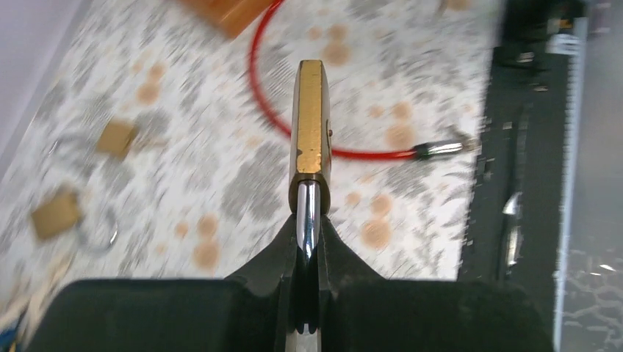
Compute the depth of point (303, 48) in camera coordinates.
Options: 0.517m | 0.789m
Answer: 0.517m
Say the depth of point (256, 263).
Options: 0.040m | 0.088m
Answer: 0.088m
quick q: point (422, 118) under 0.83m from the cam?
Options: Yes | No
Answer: Yes
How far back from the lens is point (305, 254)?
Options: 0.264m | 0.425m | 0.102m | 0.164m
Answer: 0.102m
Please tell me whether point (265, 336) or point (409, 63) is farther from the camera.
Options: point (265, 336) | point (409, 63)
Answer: point (409, 63)
